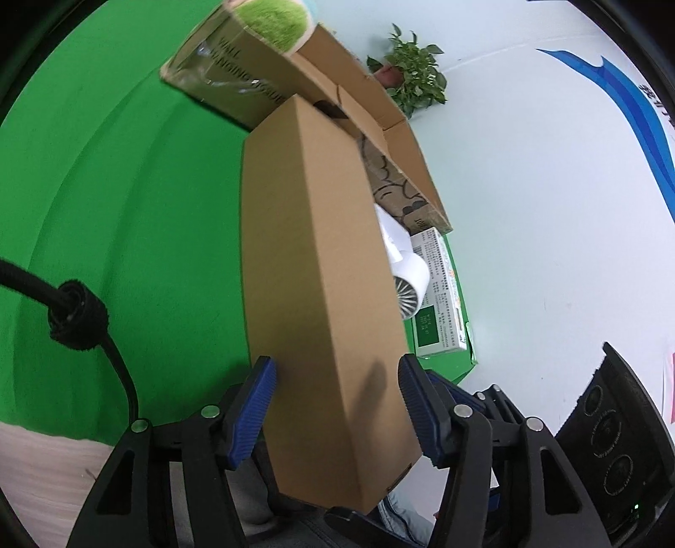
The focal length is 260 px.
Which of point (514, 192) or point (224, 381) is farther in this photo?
point (514, 192)

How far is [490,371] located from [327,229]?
31.53 inches

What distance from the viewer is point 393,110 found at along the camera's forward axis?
48.3cm

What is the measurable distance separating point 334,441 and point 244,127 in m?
0.238

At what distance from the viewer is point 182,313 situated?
11.6cm

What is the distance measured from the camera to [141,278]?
101 mm

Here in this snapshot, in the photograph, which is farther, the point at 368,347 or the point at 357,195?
the point at 357,195

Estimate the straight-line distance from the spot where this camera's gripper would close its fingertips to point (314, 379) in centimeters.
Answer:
1.8

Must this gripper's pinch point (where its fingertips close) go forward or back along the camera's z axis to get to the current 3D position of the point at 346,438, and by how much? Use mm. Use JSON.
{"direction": "back", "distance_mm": 24}

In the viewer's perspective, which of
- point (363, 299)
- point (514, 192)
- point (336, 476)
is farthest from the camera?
point (514, 192)

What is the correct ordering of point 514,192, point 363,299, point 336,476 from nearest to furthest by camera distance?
point 336,476, point 363,299, point 514,192

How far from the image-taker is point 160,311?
0.106 metres

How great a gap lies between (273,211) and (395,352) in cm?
11.4

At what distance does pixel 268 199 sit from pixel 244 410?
0.401ft

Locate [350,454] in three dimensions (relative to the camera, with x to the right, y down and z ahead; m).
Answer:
(0.006, 0.076, 0.105)

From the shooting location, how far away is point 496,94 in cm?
68.4

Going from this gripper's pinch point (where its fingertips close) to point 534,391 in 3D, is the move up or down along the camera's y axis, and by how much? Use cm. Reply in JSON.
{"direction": "down", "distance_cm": 27.5}

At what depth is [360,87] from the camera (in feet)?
1.373

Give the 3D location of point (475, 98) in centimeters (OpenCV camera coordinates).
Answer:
(57.4, -80.6, 74.6)

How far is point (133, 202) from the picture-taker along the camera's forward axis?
0.331 ft

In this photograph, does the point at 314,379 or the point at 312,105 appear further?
the point at 312,105

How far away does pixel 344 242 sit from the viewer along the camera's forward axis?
0.484 ft

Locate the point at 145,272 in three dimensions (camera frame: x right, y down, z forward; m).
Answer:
(-0.095, -0.009, 0.103)

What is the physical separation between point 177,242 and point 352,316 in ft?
0.340

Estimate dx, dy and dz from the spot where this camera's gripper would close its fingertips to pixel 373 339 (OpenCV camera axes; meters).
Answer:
(0.020, -0.008, 0.011)

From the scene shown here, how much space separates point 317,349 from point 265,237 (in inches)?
2.85

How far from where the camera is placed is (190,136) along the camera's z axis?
0.137m
